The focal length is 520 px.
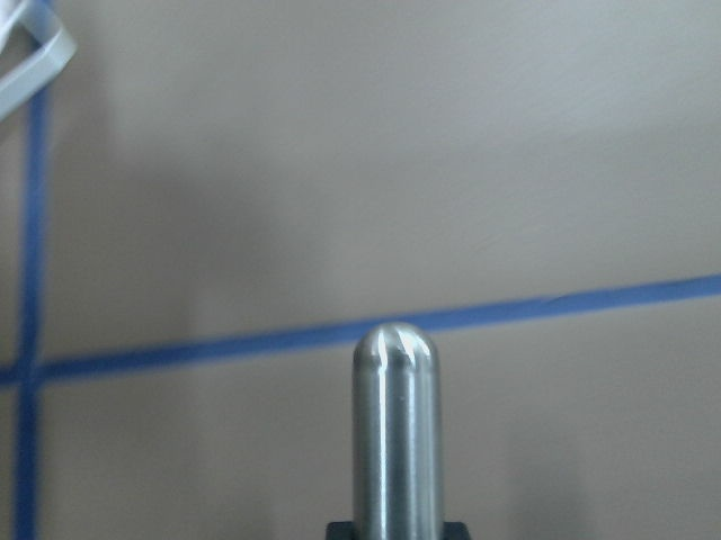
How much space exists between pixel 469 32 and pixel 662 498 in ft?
0.801

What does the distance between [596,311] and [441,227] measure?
0.083 meters

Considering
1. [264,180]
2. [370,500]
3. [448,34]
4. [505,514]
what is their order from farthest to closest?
1. [448,34]
2. [264,180]
3. [505,514]
4. [370,500]

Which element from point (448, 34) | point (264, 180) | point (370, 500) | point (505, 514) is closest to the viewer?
point (370, 500)

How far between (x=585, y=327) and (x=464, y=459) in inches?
3.28

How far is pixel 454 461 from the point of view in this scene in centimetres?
22.9

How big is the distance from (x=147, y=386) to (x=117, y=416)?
1.7cm

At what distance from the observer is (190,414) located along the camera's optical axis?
0.228 meters

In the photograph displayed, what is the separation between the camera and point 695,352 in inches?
9.66

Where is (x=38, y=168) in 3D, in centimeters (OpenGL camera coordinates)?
(-15.4, 5.0, -25.0)

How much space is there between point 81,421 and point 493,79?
10.03 inches

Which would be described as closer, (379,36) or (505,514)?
(505,514)

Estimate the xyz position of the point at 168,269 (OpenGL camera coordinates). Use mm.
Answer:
(-89, 2, -242)

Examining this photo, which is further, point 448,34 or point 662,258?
point 448,34

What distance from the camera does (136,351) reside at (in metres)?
0.233

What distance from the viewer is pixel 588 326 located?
0.245 meters

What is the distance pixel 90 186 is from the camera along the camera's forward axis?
0.817 ft

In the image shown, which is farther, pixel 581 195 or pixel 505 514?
pixel 581 195

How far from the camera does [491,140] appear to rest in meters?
0.264

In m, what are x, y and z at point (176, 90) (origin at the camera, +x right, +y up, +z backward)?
(-0.092, 0.091, -0.261)

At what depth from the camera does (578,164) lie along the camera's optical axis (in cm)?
26.3

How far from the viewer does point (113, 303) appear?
0.779 feet

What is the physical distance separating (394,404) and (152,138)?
0.199m
